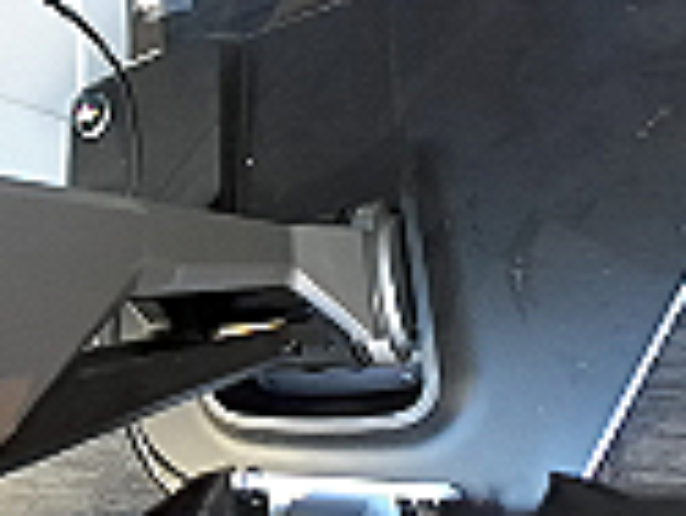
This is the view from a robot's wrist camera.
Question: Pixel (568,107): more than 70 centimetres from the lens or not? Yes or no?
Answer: no

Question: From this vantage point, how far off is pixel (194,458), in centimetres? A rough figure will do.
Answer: 45 centimetres

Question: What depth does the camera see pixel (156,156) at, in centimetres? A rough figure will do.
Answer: 52 centimetres

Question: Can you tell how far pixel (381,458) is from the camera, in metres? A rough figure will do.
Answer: 0.39 metres

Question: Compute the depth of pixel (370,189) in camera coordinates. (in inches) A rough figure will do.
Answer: 18 inches

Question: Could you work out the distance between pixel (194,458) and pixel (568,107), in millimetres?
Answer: 448 millimetres

